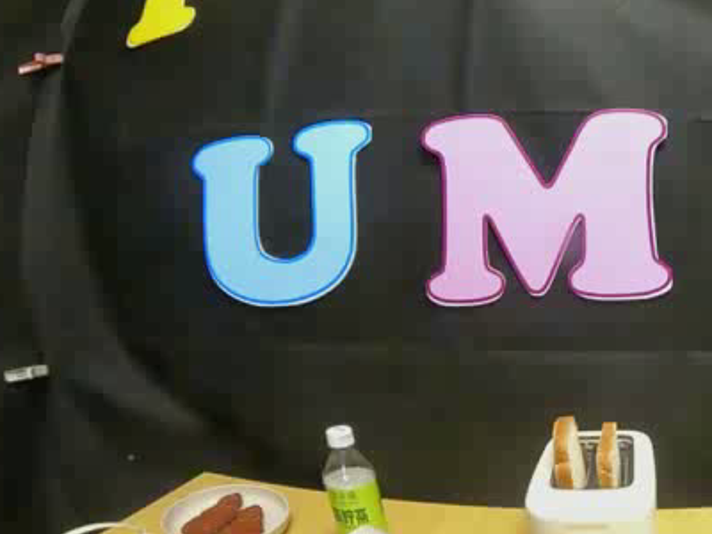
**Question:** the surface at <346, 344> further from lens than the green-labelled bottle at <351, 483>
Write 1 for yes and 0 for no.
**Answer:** 1

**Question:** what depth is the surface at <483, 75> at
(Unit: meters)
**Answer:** 0.794 meters

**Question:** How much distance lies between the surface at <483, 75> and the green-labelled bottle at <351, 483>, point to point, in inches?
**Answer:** 25.0 inches

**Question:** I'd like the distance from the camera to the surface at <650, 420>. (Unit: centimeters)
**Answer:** 71.8 centimeters

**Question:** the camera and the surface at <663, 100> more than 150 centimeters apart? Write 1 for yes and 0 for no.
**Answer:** 0

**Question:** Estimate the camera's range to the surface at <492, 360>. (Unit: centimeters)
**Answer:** 79.7 centimeters

